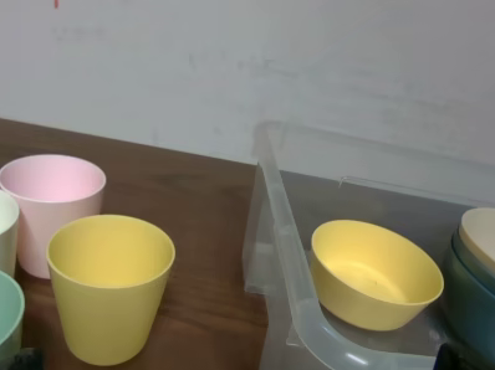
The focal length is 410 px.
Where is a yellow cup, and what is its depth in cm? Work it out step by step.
Location: (111, 252)
Edge pixels: (77, 355), (123, 216)
Apparent span = √((123 − 77)² + (355 − 216)²) = 146 px
Actual span ≈ 9.9 cm
Depth = focal length × actual span ÷ apparent span = 410 × 9.9 ÷ 146 = 27.8 cm
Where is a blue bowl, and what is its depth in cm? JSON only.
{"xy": [490, 327], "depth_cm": 32.2}
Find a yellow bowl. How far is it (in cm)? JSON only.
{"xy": [376, 275], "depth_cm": 40.9}
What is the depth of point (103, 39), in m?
0.525
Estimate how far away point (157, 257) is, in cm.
27.6
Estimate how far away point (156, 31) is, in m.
0.521
